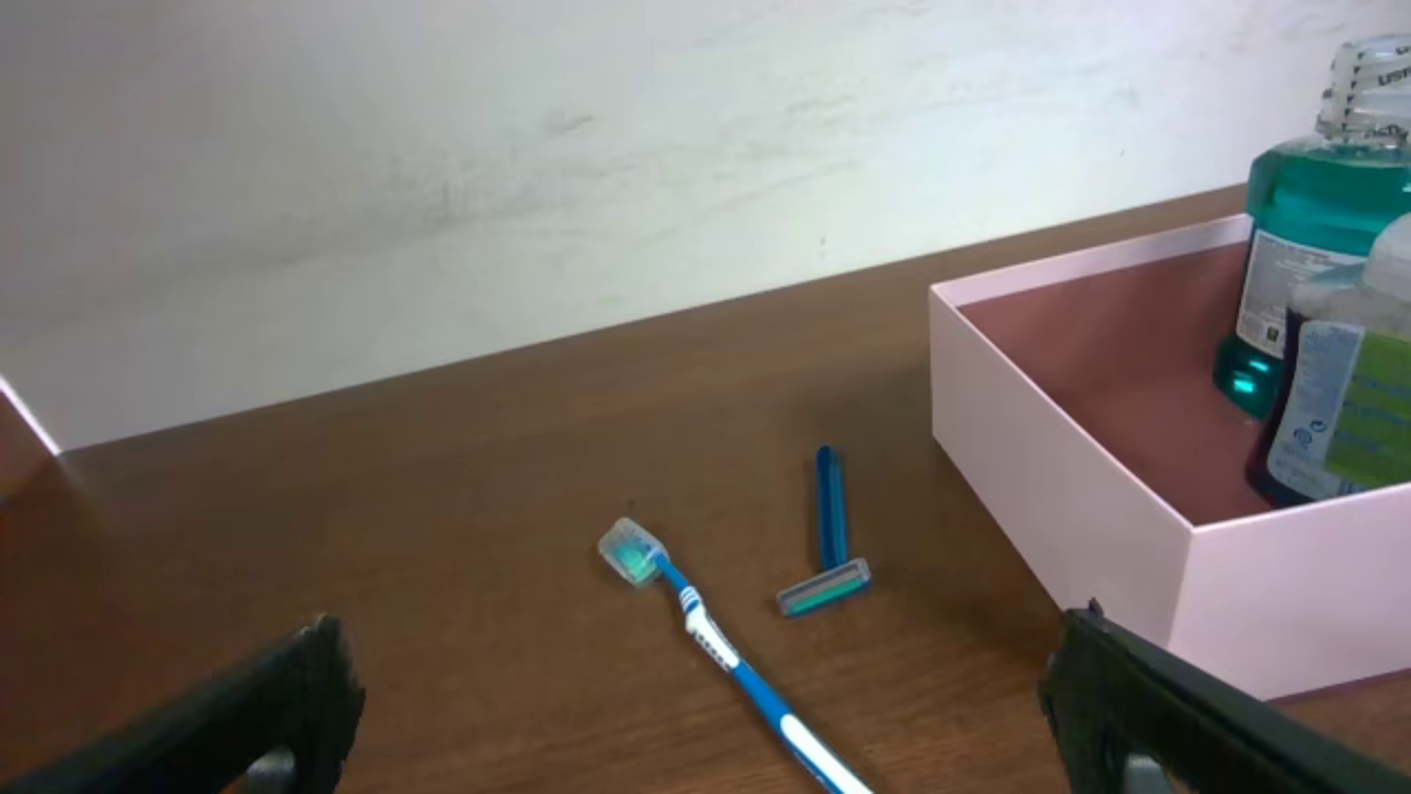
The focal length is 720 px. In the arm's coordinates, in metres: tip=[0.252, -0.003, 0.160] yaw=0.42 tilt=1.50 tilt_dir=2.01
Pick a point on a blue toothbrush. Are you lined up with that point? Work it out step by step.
Blue toothbrush: at (633, 552)
Going straight down, the gripper lands: below the image
Error right in the image ≈ -0.068 m
Error up in the image ≈ 0.202 m
Image right, in the arm's axes = (cos(yaw), sin(yaw)) = (cos(0.42), sin(0.42)) = (0.913, 0.408)
Image up, in the arm's axes = (-sin(yaw), cos(yaw)) = (-0.408, 0.913)
Move = error right · image right + error up · image up = -0.068 · (0.913, 0.408) + 0.202 · (-0.408, 0.913) = (-0.145, 0.157) m
Goal = tip + move = (0.252, -0.003) + (-0.145, 0.157) = (0.107, 0.154) m
Length of the move = √((-0.145)² + 0.157²) = 0.214 m
Lined up (within 0.02 m)? 0.214 ≥ 0.02, so no
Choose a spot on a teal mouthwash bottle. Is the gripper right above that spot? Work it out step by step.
Teal mouthwash bottle: at (1330, 179)
Going straight down, the gripper lands: below the image
Error right in the image ≈ 0.253 m
Error up in the image ≈ 0.235 m
Image right, in the arm's axes = (cos(yaw), sin(yaw)) = (cos(0.42), sin(0.42)) = (0.913, 0.408)
Image up, in the arm's axes = (-sin(yaw), cos(yaw)) = (-0.408, 0.913)
Move = error right · image right + error up · image up = 0.253 · (0.913, 0.408) + 0.235 · (-0.408, 0.913) = (0.135, 0.318) m
Goal = tip + move = (0.252, -0.003) + (0.135, 0.318) = (0.387, 0.315) m
Length of the move = √(0.135² + 0.318²) = 0.345 m
Lined up (within 0.02 m)? 0.345 ≥ 0.02, so no
